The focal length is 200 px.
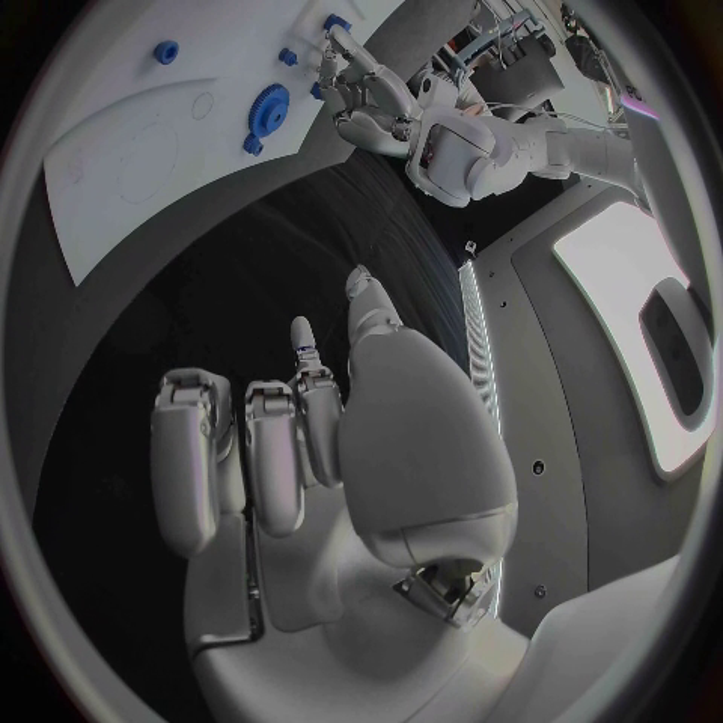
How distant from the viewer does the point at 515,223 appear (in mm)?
2130

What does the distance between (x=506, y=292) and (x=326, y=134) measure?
2.257 m

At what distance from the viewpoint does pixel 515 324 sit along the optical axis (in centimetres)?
155.4

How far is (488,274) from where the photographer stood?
221.1 centimetres

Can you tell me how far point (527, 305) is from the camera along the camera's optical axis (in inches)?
59.61

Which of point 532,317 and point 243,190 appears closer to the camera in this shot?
point 243,190

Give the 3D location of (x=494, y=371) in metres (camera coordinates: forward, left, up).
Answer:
(1.538, -1.221, -0.068)

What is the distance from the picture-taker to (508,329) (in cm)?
161.2

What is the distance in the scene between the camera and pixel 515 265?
1.868 m

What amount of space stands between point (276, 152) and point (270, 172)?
5.2 cm

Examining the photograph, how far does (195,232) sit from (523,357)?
198.6cm

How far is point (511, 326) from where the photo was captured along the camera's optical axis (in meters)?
1.598

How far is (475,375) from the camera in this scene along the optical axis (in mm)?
1694

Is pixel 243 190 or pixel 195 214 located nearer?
pixel 195 214

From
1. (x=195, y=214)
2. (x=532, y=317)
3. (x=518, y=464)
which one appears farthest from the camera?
(x=532, y=317)

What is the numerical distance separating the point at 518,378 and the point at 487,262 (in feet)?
5.506

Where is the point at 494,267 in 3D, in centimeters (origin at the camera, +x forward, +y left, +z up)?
(218.0, -181.6, 98.5)

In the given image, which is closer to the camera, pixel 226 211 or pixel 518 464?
pixel 226 211

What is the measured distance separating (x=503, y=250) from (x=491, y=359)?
4.896 feet

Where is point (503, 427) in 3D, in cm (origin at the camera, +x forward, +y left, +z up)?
(123.6, -109.3, -38.7)

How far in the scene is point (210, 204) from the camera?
21.4 cm

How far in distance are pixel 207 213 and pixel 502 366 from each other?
1.966 meters

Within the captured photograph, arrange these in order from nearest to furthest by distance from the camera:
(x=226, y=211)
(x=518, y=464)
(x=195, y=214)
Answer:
(x=195, y=214)
(x=226, y=211)
(x=518, y=464)
